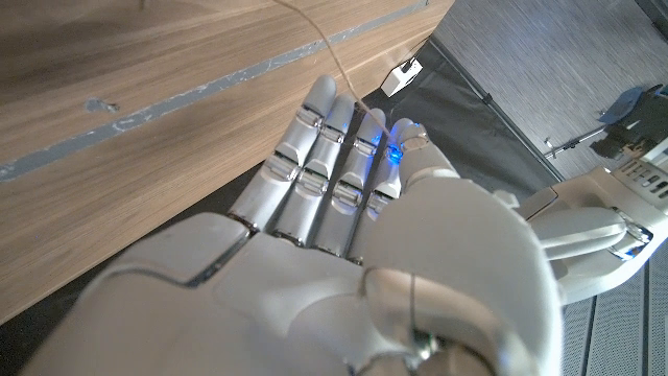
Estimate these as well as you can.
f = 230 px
Relative to the camera, the point at column 588, row 345 sits at a depth of 121.3 centimetres.
In the real scene, the point at column 290, row 40 and the point at column 85, row 279 are separated by 47.3 centimetres, point to point.
From the viewpoint of this photo, the point at column 76, row 143 is 21.0 centimetres away.
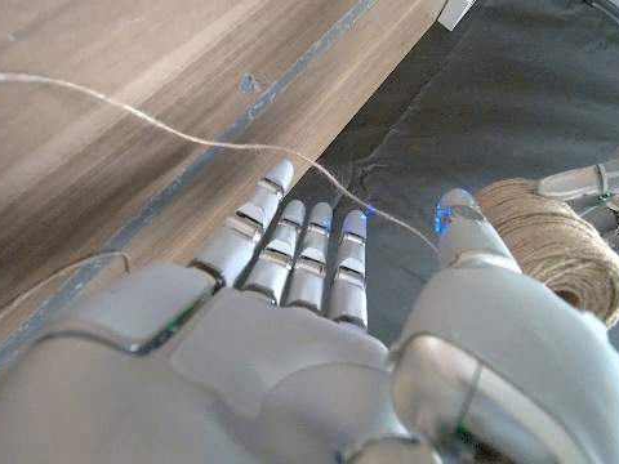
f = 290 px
Relative to the camera, the spool at column 556, row 251 sits at a depth of 14.1 centimetres.
In the real scene, the point at column 377, row 45 and the point at column 393, row 129 are separated by 18.8 centimetres, point to point.
From the viewpoint of this photo, the point at column 393, row 129 is 58.3 centimetres away.
